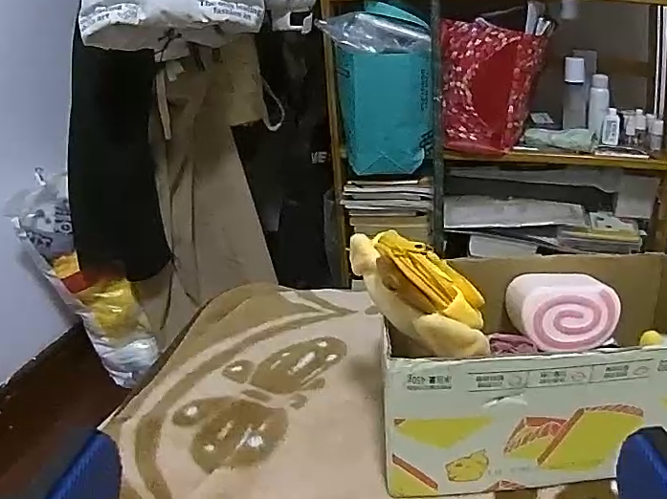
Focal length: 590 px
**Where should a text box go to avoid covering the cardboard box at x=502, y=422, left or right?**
Left

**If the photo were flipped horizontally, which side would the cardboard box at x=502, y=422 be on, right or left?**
Left

